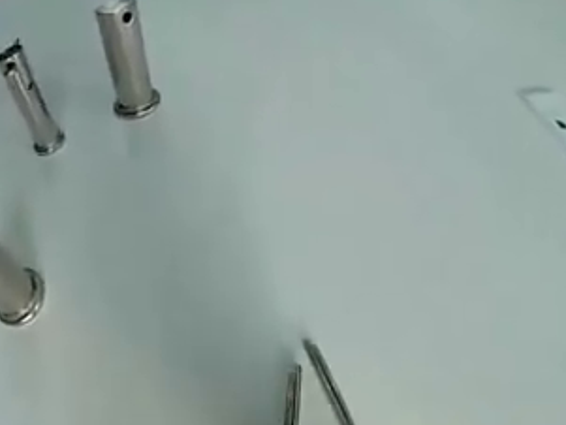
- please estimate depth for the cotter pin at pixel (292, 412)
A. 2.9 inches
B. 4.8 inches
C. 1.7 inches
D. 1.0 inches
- B
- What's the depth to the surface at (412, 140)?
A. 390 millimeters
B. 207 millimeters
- B
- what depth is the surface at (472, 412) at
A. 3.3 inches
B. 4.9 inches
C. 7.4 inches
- B
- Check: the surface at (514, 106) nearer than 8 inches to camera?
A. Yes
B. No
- B
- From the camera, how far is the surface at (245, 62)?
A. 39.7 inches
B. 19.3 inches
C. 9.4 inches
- C
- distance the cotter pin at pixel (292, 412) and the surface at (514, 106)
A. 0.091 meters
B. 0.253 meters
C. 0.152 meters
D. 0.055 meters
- B
